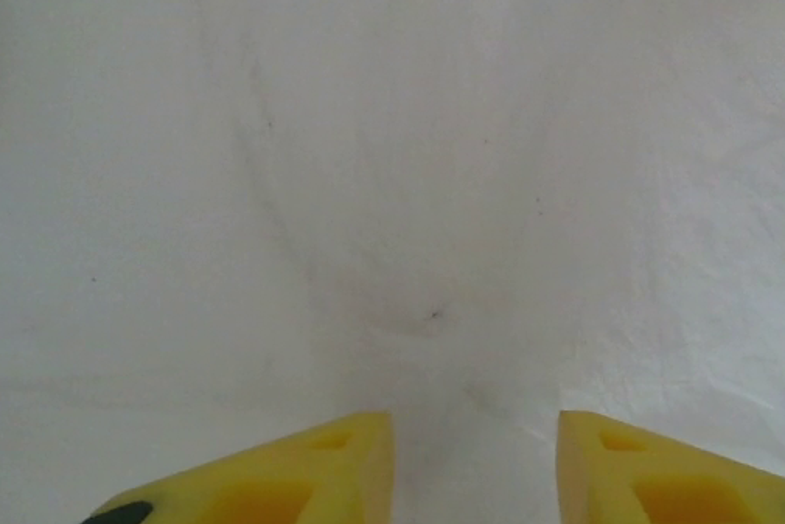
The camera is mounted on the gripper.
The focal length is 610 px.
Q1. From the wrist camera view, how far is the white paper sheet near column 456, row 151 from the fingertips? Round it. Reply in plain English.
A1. The gap between the jaw tips and the white paper sheet near column 456, row 151 is about 2 inches.

